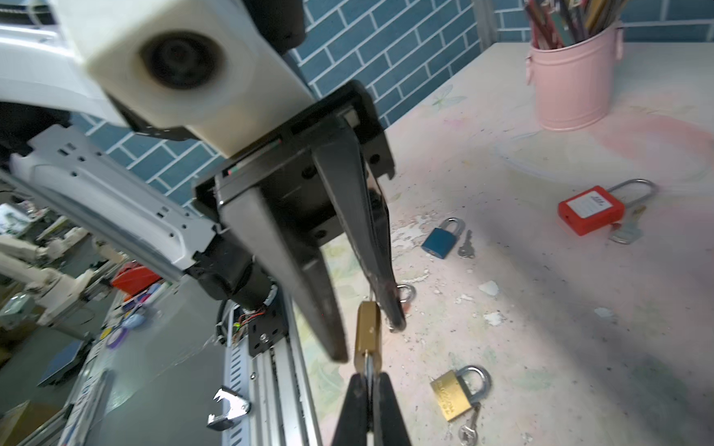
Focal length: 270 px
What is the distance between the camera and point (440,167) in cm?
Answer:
That's 49.6 cm.
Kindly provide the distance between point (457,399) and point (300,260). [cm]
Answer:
22.8 cm or so.
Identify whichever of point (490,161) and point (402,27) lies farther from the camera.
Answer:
Point (402,27) sits farther back.
